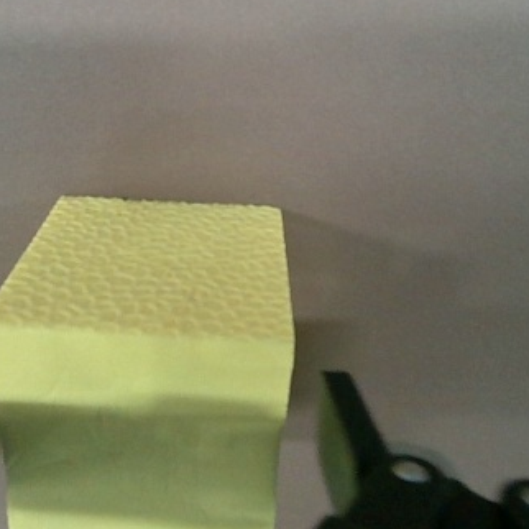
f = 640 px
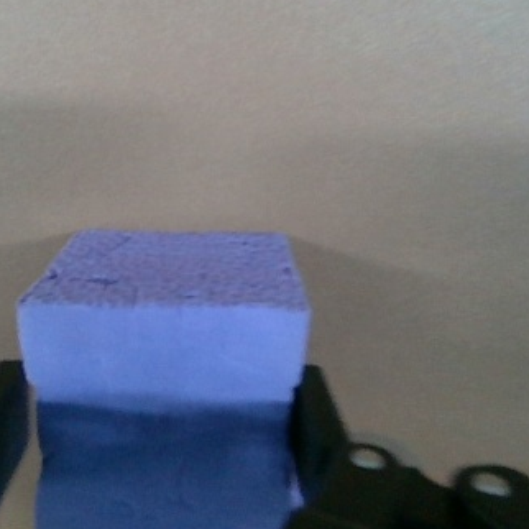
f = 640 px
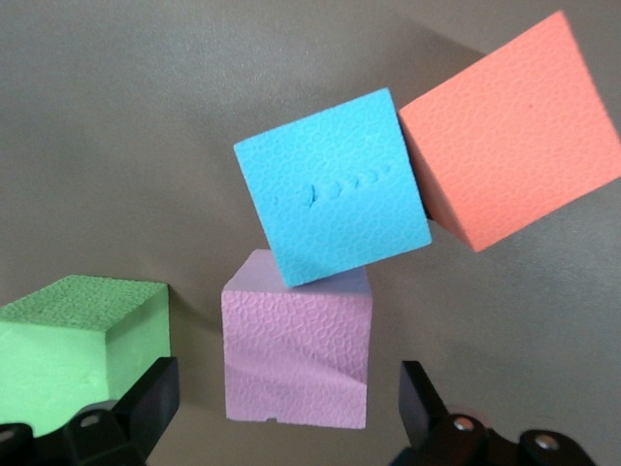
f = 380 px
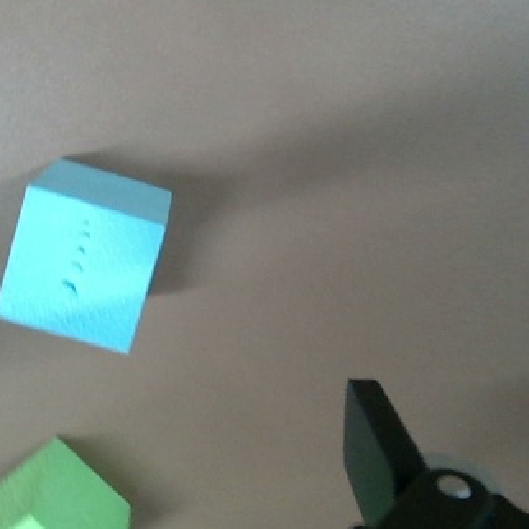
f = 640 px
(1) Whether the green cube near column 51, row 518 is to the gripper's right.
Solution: No.
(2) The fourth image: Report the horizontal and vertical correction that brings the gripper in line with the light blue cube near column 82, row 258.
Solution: Left: 3.8 centimeters and up: 1.7 centimeters.
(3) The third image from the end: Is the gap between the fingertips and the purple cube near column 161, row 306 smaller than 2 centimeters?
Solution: No.
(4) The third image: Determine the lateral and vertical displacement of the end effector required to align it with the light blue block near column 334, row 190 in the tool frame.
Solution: Right: 1.8 centimeters and up: 8.2 centimeters.
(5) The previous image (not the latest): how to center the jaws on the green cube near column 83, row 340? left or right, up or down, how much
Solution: Left: 9.2 centimeters and up: 1.7 centimeters.
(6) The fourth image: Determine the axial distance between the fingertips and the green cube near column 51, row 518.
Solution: 12.6 centimeters.
